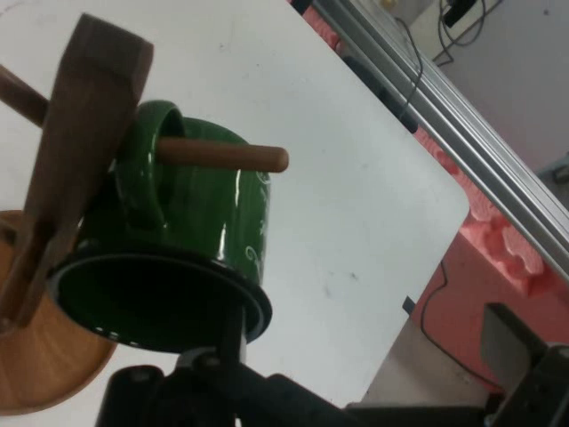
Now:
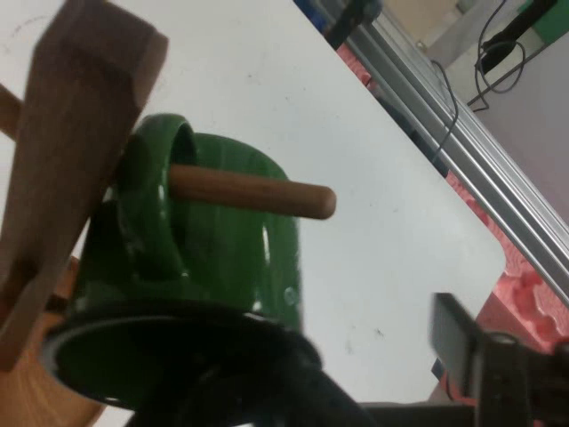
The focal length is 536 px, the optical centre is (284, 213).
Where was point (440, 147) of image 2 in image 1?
[407, 101]
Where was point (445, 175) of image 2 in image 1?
[414, 130]
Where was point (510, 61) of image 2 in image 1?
[473, 14]
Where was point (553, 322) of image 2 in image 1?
[522, 261]
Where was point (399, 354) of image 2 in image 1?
[373, 294]
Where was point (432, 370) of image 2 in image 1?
[403, 306]
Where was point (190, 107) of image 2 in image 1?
[167, 79]
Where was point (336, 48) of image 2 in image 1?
[302, 12]
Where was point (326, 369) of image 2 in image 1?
[307, 311]
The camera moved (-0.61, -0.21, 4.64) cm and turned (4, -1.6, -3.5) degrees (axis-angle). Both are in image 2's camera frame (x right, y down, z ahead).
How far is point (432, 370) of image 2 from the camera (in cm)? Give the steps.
In image 1: (403, 306)
Lens distortion: small
With the camera's turn undone = (403, 306) rotated by (-4, 1.6, 3.5) degrees = (414, 354)
Shift in x = 414 - 432 = -18 px
Pixels from centre = 414 - 284 = 130 px
Depth = (focal length · move right - pixels from centre · move ahead) / shift = (536 · (-0.61) - 130 · 4.64) / (-18) = (-326.96 - 603.2) / (-18) = -930.16 / (-18) = 51.7 cm
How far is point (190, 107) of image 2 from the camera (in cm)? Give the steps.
In image 1: (167, 79)
Lens distortion: small
With the camera's turn undone = (167, 79) rotated by (-4, 1.6, 3.5) degrees = (191, 112)
Shift in y = 112 - 107 = 5 px, too small to triangulate
Depth ≈ 51.7 cm
